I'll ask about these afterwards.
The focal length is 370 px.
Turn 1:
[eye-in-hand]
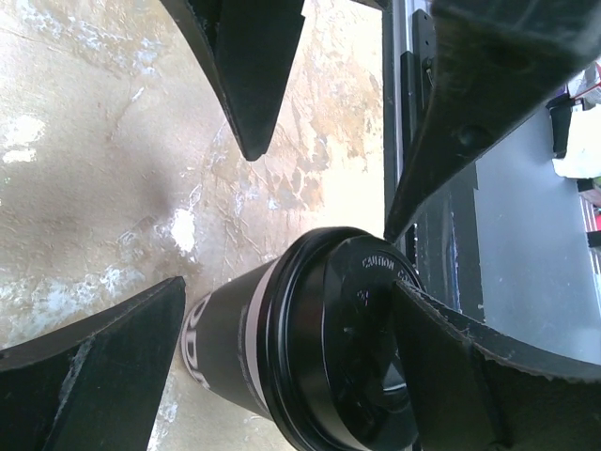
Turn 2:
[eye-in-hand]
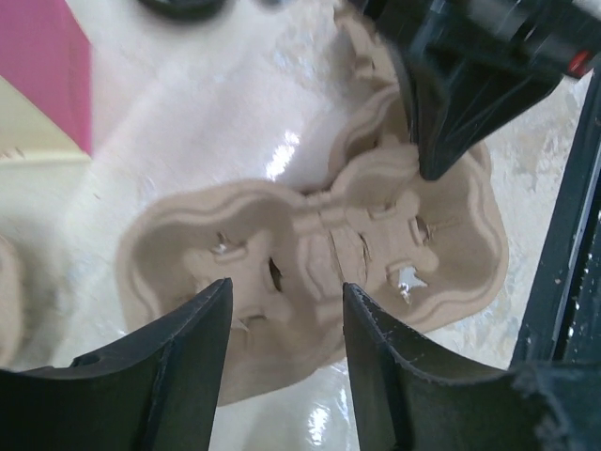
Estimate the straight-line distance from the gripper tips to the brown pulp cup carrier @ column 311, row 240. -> 48 mm
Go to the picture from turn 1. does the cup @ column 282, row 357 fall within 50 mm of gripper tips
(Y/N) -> Y
